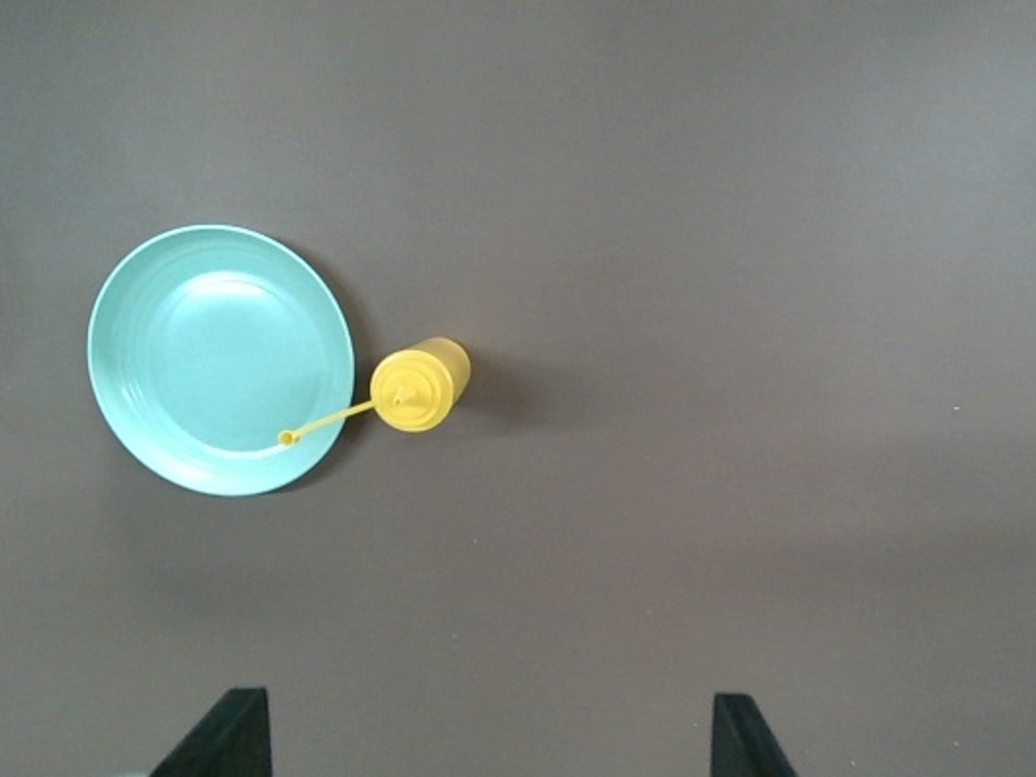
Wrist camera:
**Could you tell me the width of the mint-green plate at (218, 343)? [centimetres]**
19.6 cm.

